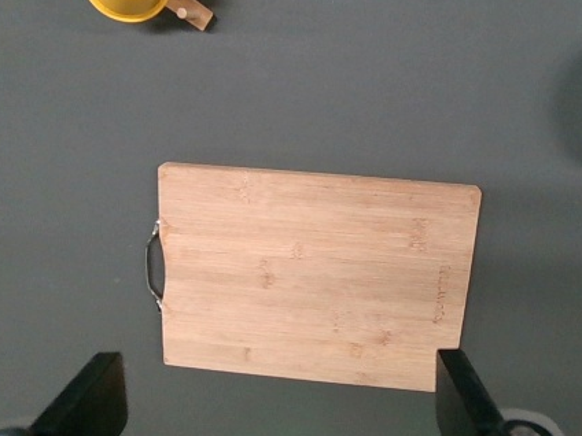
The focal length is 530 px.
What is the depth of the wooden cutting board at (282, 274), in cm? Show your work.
True size ~ 32.5 cm
Opposite edges: (165, 264), (467, 290)
Size in pixels = sqrt((467 - 165)**2 + (290 - 264)**2) = 303 px
Depth = focal length * true size / size in pixels = 530 * 32.5 / 303 = 56.8 cm
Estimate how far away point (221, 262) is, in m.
0.574
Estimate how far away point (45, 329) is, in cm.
62.7
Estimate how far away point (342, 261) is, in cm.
56.2
